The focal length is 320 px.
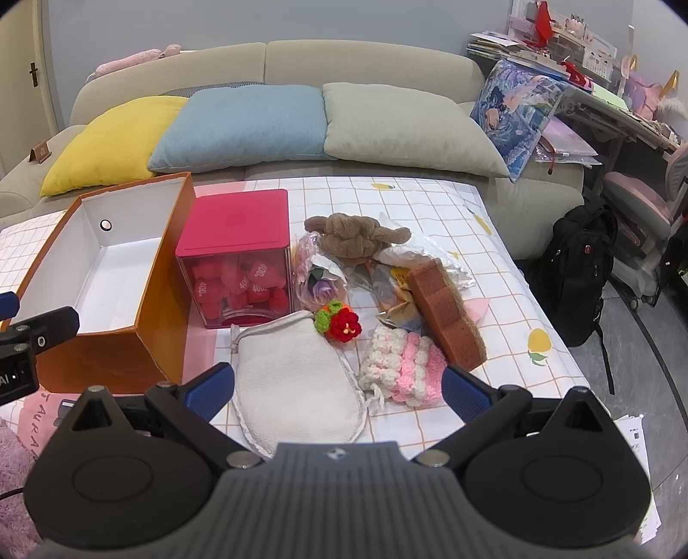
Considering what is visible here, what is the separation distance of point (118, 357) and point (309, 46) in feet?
4.354

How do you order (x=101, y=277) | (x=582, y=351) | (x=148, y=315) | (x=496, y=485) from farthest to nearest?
(x=582, y=351)
(x=101, y=277)
(x=148, y=315)
(x=496, y=485)

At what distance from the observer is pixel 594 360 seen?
0.800 metres

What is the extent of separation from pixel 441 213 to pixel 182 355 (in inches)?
19.40

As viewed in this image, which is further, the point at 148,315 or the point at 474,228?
the point at 474,228

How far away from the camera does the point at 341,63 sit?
107.3cm

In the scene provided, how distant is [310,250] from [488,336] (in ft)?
0.818

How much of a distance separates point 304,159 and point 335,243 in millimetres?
422

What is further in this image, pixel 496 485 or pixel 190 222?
pixel 190 222

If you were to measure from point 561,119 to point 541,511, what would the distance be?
1.453 meters

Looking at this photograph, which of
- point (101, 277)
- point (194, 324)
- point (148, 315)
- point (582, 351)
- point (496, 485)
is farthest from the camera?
point (582, 351)

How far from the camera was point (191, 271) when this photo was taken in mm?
313

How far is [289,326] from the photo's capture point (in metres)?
0.346

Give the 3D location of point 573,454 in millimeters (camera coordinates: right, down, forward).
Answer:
(49, 35, 48)

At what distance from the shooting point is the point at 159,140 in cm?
62.5

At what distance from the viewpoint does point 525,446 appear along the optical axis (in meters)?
0.054

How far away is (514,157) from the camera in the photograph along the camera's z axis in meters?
0.742

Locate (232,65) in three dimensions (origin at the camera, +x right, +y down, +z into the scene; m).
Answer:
(-0.433, -0.919, 1.030)

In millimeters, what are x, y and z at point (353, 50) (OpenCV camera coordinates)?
(60, -986, 1059)

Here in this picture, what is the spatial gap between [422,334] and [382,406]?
107 millimetres

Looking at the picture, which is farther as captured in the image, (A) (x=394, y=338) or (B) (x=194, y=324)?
(B) (x=194, y=324)

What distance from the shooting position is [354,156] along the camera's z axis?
64.9cm

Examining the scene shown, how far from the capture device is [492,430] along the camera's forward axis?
0.214 ft
